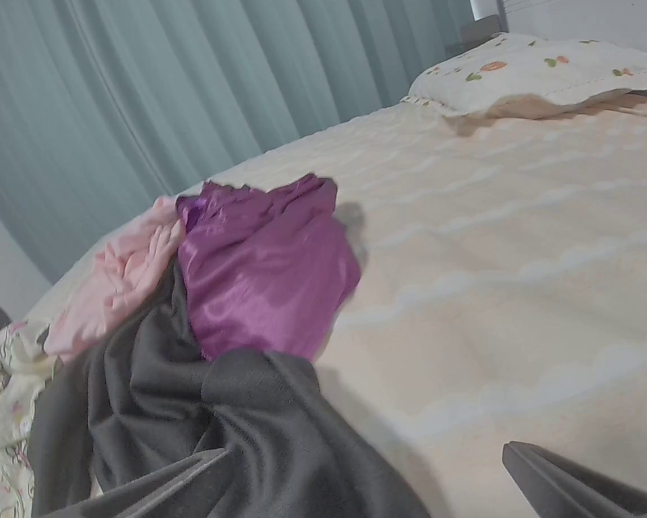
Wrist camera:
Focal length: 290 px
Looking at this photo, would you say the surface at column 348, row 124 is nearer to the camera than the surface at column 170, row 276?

Nope

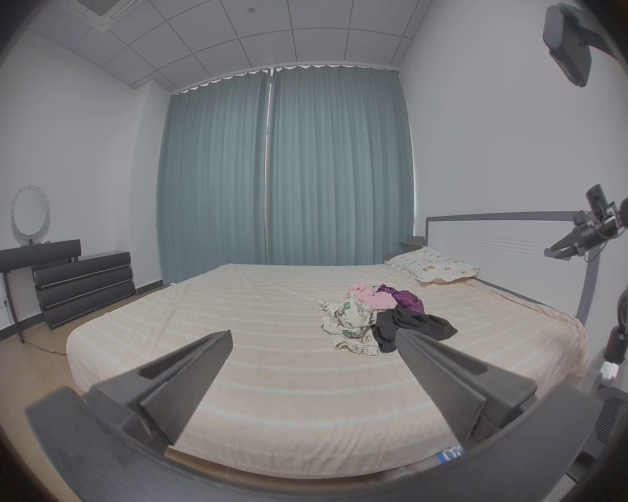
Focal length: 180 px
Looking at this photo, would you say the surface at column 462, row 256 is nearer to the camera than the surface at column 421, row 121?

Yep

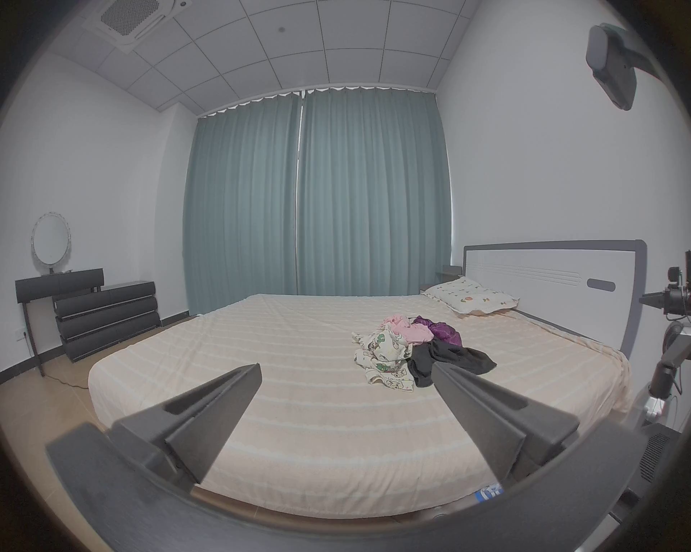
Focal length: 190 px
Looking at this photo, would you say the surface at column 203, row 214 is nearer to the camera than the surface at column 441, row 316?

Nope

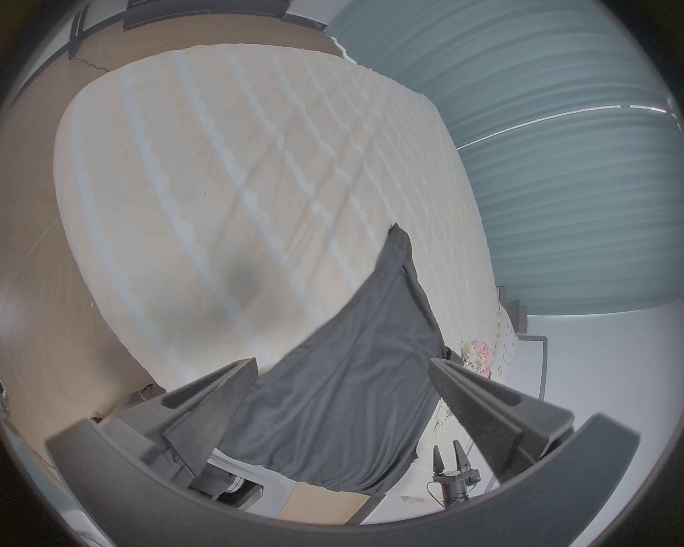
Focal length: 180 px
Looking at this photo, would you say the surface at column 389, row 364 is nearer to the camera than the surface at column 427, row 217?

Yep

